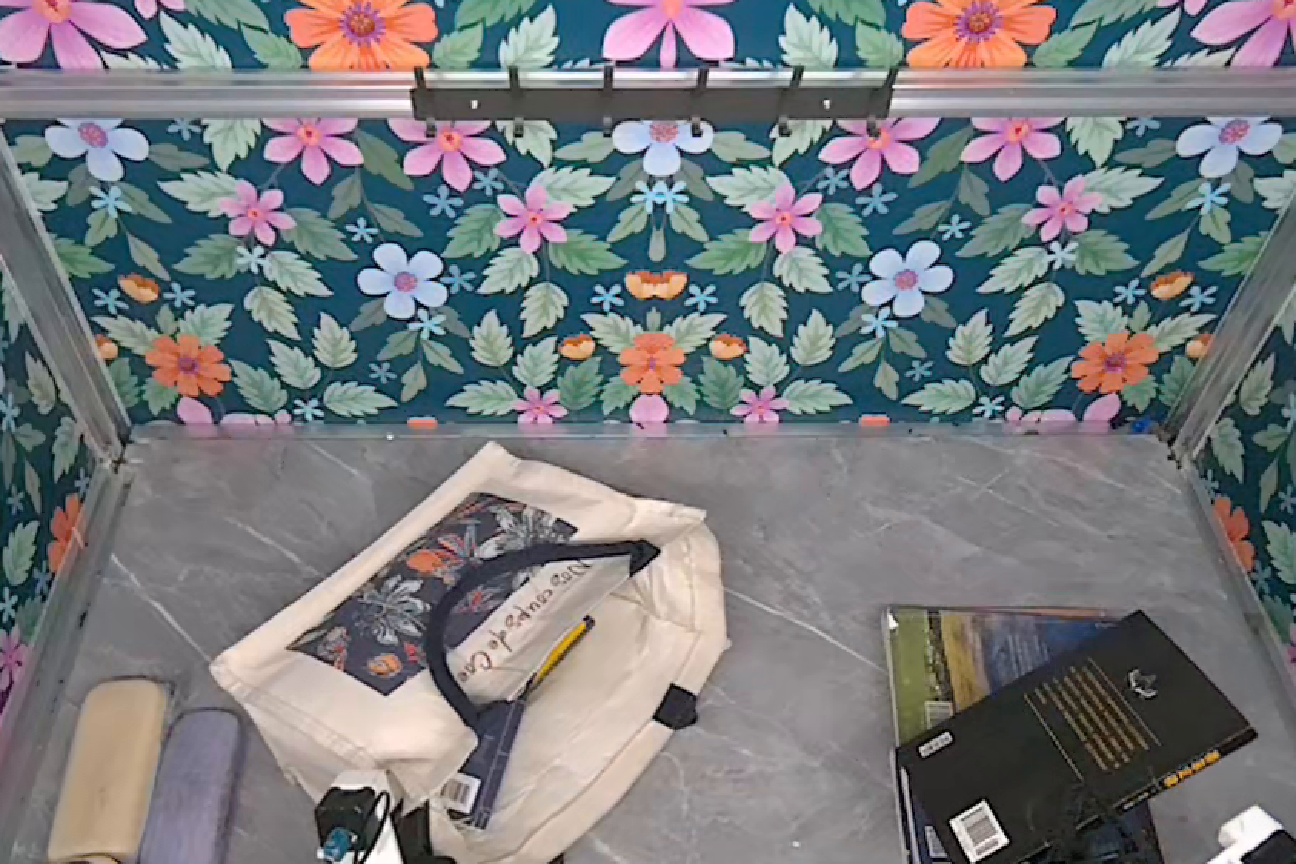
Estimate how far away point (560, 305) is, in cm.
114.3
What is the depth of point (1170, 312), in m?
1.152
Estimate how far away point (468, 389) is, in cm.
122.1
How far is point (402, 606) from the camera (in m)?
0.916
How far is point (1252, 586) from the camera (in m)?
1.160
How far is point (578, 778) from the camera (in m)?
0.957
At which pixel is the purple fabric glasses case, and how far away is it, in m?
(199, 758), 0.947 m
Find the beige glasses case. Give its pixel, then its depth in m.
(103, 795), 0.913 m
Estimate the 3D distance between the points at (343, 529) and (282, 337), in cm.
21.1
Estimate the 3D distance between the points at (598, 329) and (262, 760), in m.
0.536
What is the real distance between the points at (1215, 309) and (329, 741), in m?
0.965
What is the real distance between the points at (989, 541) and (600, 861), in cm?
51.4
